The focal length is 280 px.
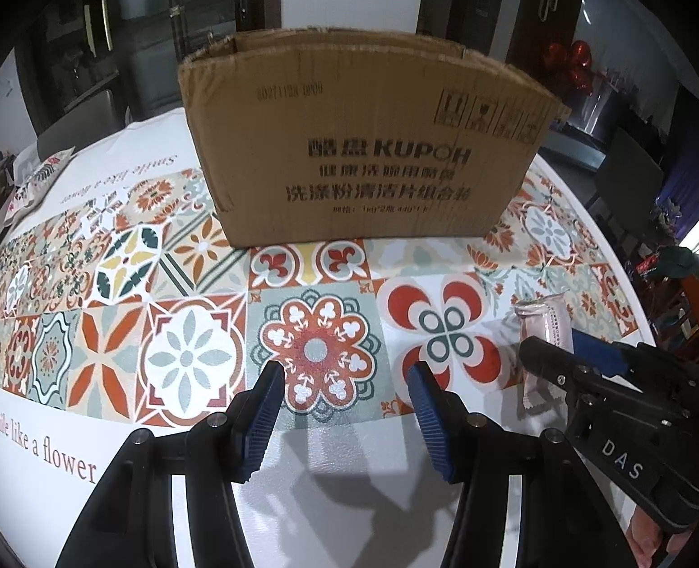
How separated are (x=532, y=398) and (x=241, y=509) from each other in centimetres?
19.7

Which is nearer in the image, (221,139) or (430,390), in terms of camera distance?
(430,390)

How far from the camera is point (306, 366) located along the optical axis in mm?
168

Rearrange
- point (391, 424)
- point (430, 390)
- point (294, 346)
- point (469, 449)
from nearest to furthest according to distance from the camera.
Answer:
point (469, 449)
point (430, 390)
point (391, 424)
point (294, 346)

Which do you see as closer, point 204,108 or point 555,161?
point 204,108

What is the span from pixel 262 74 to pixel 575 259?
34.3 cm

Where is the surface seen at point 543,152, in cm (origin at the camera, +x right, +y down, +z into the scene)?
(172.8, -119.5, 182.8)

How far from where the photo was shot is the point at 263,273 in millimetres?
204

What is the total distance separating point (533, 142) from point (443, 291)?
13.5 cm

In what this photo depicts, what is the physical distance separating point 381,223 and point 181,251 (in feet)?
0.569

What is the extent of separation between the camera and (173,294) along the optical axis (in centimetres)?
18.8

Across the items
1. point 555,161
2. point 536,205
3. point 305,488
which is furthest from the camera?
point 555,161

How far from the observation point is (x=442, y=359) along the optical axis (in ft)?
0.574

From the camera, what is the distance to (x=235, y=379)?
158 mm

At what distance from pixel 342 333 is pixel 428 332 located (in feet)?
0.195

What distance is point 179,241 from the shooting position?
0.218m

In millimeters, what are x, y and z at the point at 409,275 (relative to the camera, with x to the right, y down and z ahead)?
(47, -7, 211)

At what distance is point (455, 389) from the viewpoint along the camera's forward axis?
0.536 ft

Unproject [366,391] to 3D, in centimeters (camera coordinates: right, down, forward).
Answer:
(1.0, 6.6, 16.1)

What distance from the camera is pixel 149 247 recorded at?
0.701ft

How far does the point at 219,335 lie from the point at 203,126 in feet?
0.439

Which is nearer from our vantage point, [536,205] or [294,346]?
[294,346]

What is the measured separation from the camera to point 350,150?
5.87 inches
